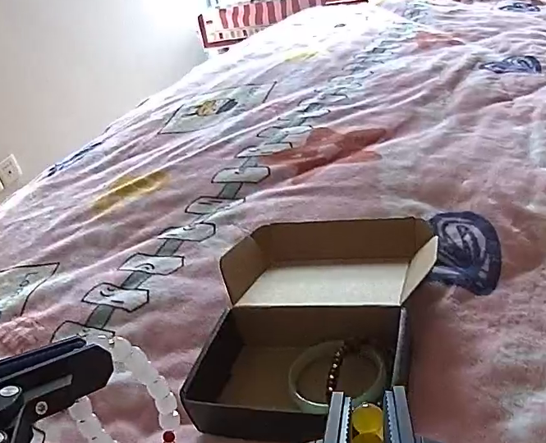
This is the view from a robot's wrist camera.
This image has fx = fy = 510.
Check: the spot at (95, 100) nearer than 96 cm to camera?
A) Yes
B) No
B
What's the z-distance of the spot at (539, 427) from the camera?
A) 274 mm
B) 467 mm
A
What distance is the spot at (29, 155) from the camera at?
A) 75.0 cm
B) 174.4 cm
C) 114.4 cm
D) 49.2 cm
B
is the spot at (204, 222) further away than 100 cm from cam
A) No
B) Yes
A
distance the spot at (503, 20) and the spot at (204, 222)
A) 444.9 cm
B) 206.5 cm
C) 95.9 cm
C
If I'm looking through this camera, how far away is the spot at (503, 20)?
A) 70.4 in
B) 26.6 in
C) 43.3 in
C
